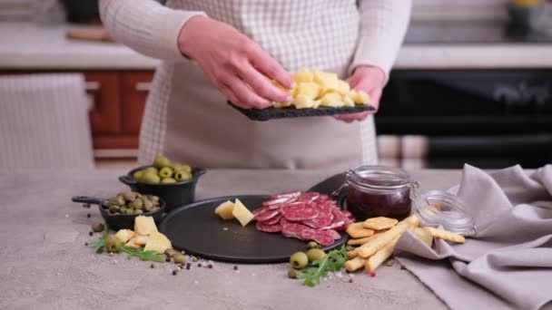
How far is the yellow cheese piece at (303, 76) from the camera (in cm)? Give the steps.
Opposite edges: (292, 76), (313, 76)
True span ≈ 3.5 cm
Apparent span = 313 - 292 = 21 px
Focal length ≈ 1160 px
Distance = focal length * true span / apparent span = 1160 * 3.5 / 21 = 193.3 cm
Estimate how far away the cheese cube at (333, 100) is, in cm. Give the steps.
Opposite edges: (320, 100), (342, 98)
True span ≈ 3.6 cm
Apparent span = sqrt((342 - 320)^2 + (100 - 98)^2) = 22 px
Distance = focal length * true span / apparent span = 1160 * 3.6 / 22 = 189.8 cm
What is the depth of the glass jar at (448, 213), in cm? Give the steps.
Opposite edges: (412, 206), (473, 221)
True span ≈ 9.7 cm
Apparent span = sqrt((473 - 412)^2 + (221 - 206)^2) = 63 px
Distance = focal length * true span / apparent span = 1160 * 9.7 / 63 = 178.6 cm
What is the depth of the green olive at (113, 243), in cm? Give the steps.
Opposite edges: (113, 234), (113, 252)
True span ≈ 2.7 cm
Apparent span = 252 - 234 = 18 px
Distance = focal length * true span / apparent span = 1160 * 2.7 / 18 = 174.0 cm
